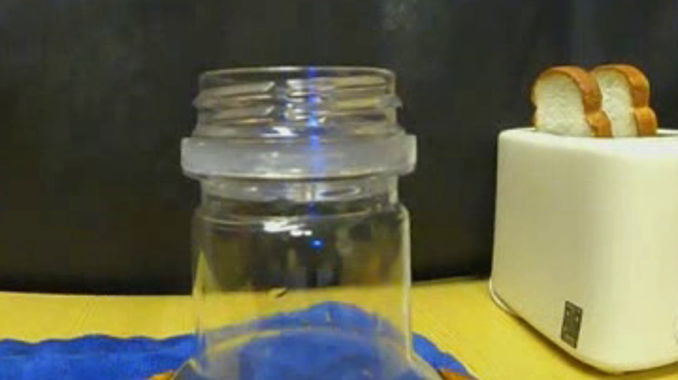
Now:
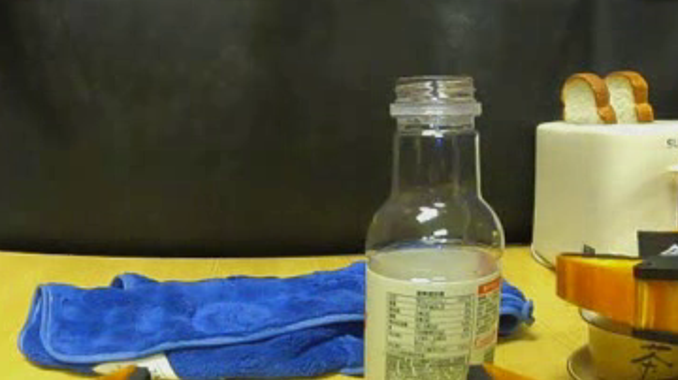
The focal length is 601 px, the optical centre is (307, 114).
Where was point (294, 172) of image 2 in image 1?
[178, 192]
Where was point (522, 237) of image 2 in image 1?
[473, 276]
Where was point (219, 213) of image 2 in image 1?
[85, 243]
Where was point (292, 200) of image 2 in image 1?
[177, 228]
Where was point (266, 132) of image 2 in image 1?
[140, 140]
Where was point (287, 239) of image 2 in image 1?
[173, 277]
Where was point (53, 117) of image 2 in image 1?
out of view
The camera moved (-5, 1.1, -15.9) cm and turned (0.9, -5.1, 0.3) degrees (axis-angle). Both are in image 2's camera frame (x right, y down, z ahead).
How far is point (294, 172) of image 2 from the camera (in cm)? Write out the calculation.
In image 1: (178, 192)
Lens distortion: too large to triangulate
Depth by eye ≈ 66.4 cm
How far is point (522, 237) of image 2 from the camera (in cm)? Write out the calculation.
In image 1: (473, 276)
Lens distortion: too large to triangulate
Depth by eye ≈ 69.4 cm
